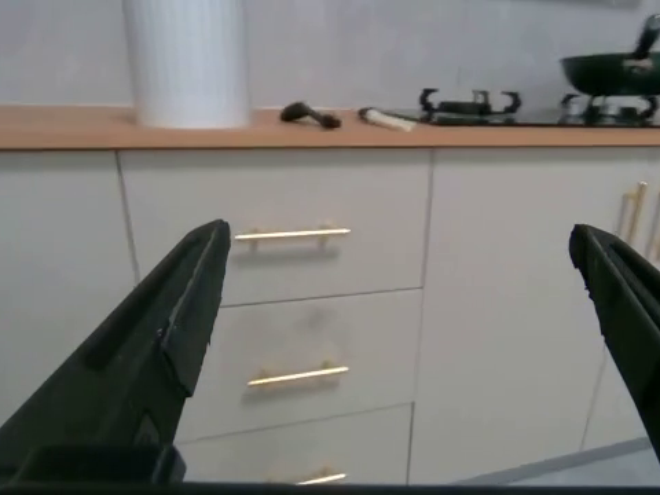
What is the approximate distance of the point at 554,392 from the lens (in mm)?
915

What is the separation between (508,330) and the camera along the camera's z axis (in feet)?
2.652

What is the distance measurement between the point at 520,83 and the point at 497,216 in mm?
725

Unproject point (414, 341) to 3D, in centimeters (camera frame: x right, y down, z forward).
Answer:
(14.7, 16.3, 76.5)

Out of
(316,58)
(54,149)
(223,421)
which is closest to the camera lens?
(54,149)

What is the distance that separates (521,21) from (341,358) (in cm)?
104.4

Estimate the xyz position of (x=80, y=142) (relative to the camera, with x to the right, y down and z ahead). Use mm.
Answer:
(-283, -120, 533)

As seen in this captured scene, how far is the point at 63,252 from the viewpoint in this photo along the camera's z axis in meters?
0.582

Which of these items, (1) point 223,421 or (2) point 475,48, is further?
(2) point 475,48

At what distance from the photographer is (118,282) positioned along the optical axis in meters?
0.613

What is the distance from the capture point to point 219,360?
0.692 m

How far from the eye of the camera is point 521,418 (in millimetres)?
920

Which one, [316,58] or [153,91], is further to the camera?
[316,58]

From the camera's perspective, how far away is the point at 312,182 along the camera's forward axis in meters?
0.615

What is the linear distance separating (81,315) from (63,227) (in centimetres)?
12.4

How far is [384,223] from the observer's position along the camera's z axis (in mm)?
665

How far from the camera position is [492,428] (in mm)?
906

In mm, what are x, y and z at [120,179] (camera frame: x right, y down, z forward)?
(-253, -83, 564)

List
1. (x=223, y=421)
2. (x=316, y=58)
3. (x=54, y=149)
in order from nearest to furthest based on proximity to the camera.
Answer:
(x=54, y=149)
(x=223, y=421)
(x=316, y=58)

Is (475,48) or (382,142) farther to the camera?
(475,48)

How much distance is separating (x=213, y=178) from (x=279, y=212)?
0.097m

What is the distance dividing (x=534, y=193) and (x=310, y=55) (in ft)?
2.159

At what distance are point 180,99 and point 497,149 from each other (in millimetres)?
448
